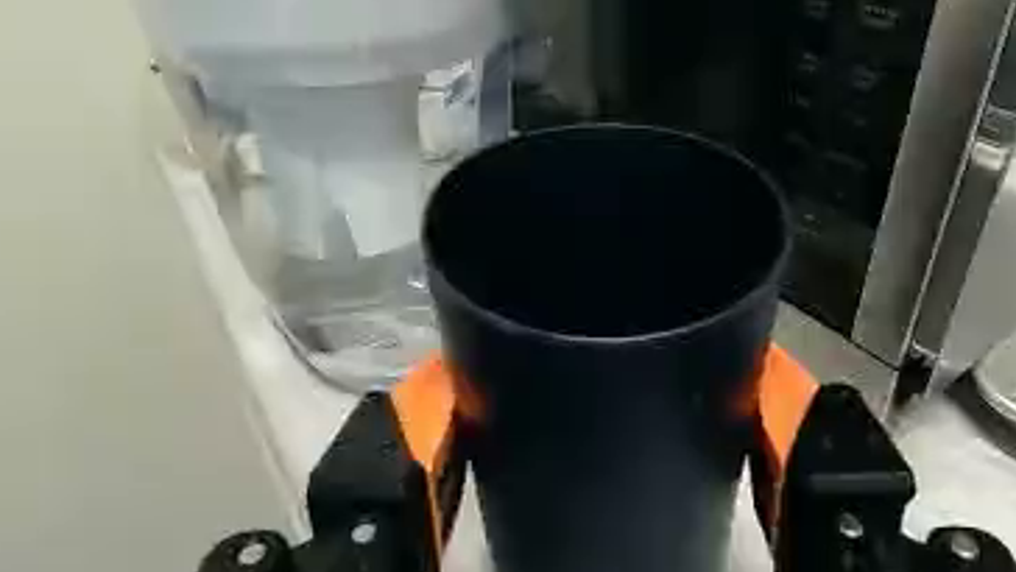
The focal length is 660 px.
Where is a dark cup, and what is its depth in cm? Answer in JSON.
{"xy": [604, 258], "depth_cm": 18.1}
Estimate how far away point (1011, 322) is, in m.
0.311
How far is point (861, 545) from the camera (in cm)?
11.9
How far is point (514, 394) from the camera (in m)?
0.118
